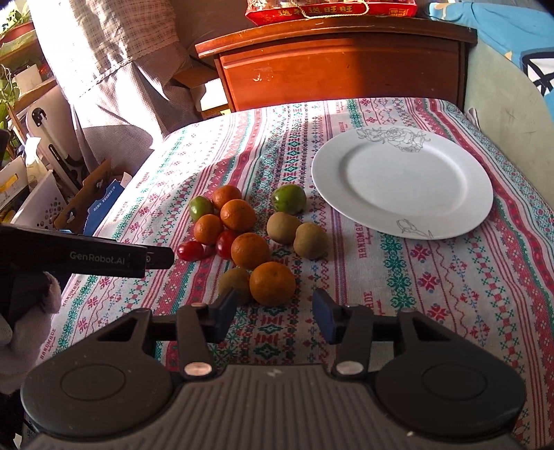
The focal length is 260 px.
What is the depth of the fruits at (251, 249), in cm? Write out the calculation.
Actual size ≈ 3.1 cm
Endpoints: (232, 260), (266, 241)
Size in pixels = sqrt((266 - 232)^2 + (260 - 241)^2) = 39 px
Depth = focal length * actual size / size in pixels = 260 * 3.1 / 39 = 20.7 cm
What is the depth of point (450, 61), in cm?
28.6
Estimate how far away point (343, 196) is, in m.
0.23
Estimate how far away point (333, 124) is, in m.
0.35
